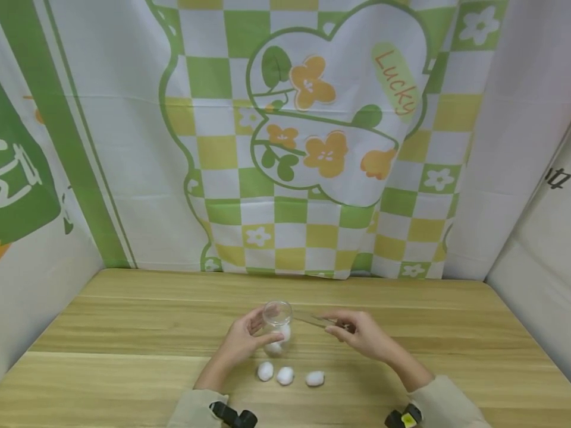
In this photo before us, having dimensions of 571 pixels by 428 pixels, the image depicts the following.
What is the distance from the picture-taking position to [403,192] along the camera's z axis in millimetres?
627

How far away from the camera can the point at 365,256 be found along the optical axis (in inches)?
30.14

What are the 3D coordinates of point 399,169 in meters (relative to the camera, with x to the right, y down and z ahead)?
(0.241, -0.104, 0.611)

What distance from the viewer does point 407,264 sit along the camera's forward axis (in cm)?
71.9

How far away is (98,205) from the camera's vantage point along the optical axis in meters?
0.66

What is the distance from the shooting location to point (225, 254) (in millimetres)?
708

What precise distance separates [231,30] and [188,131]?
19.3cm

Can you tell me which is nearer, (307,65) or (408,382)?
(408,382)

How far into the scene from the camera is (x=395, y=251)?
0.71 metres

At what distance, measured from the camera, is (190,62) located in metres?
0.50

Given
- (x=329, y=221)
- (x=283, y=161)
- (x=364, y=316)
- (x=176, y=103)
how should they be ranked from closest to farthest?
1. (x=364, y=316)
2. (x=176, y=103)
3. (x=283, y=161)
4. (x=329, y=221)

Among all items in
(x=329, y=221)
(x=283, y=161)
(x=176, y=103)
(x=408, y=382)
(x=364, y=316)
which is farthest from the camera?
(x=329, y=221)

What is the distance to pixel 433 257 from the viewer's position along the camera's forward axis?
0.71 m

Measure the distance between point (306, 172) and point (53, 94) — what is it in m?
0.47

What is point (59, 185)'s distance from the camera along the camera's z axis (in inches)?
24.36

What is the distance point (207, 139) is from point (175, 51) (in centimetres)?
15.9

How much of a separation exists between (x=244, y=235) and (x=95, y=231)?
1.169ft

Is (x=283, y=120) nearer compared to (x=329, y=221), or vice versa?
(x=283, y=120)

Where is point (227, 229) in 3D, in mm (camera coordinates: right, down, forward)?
(-128, 38, 650)

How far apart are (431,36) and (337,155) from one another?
0.24m

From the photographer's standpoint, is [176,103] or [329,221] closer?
[176,103]

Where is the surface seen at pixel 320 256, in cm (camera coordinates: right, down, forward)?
(8.3, 11.1, 69.1)

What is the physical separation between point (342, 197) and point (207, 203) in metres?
0.28
